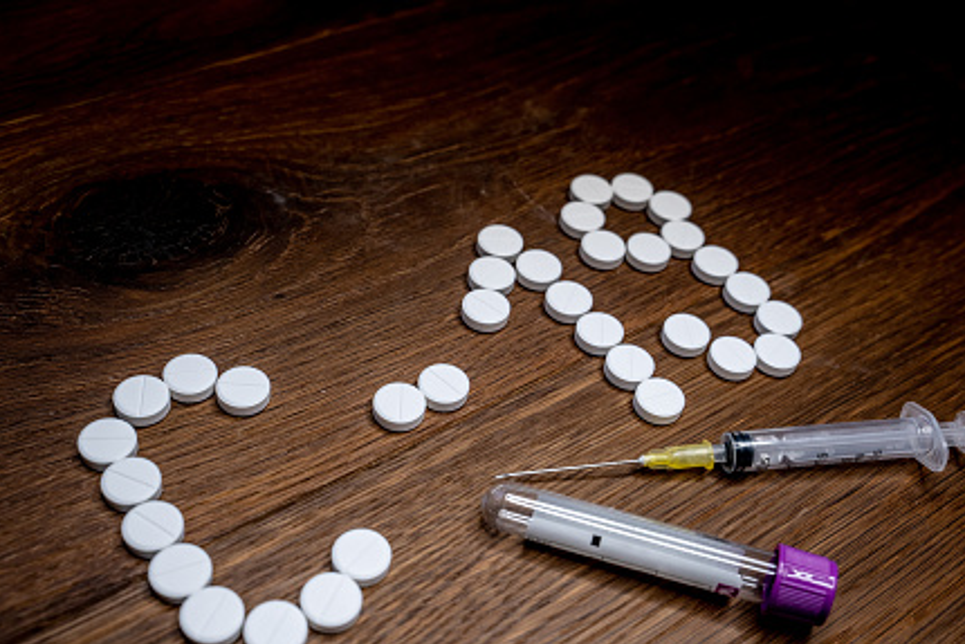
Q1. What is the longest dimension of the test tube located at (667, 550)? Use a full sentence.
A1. The span of the test tube located at (667, 550) along its longest direction is 7.7 cm.

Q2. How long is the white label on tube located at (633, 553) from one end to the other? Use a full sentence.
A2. The length of the white label on tube located at (633, 553) is about 4.6 cm.

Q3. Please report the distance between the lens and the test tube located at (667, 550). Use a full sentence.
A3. The distance between the lens and the test tube located at (667, 550) is 29.9 cm.

